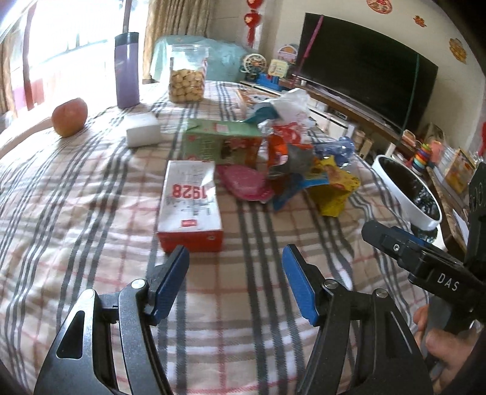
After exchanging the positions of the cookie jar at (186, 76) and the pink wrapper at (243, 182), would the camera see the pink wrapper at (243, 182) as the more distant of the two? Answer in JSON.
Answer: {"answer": "yes"}
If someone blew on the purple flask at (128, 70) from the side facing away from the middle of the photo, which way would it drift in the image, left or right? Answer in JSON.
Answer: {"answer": "right"}
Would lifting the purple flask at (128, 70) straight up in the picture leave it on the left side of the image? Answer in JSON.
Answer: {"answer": "yes"}
